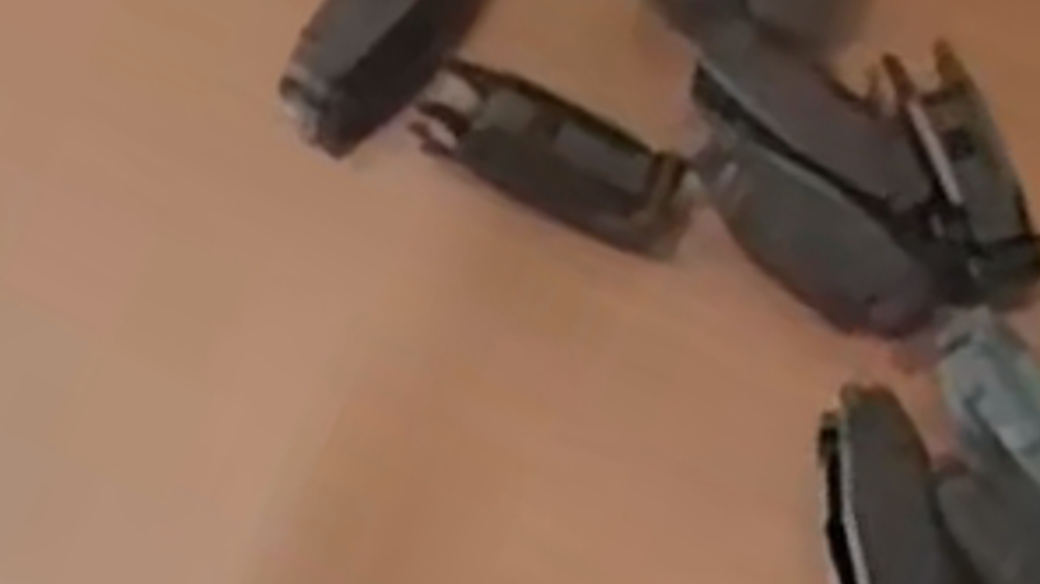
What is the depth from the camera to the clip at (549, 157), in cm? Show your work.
Edge pixels: (423, 91), (682, 222)
Real size across the line of sight ≈ 5.2 cm
Size in the image = √((682 − 423)² + (222 − 91)²) = 290 px
Focal length ≈ 2360 px
Depth = focal length × real size / size in the image = 2360 × 5.2 / 290 = 42.3 cm
